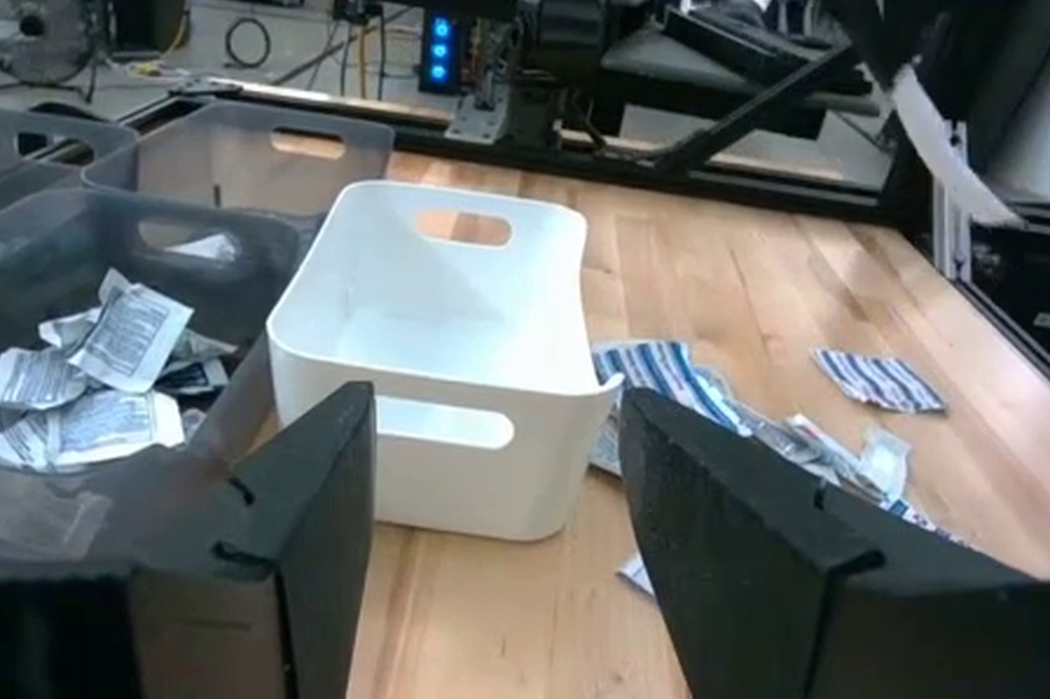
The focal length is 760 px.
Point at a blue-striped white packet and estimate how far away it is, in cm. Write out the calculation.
Pixel: (880, 382)
Edge pixels: (825, 374), (934, 390)
Span in pixels = sqrt((934 - 825)**2 + (390 - 374)**2) = 110 px
Actual span ~ 6.5 cm
Distance = focal length * actual span / span in pixels = 760 * 6.5 / 110 = 44.9 cm
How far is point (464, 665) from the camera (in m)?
0.267
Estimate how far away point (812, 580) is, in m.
0.062
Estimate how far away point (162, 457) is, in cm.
26.3
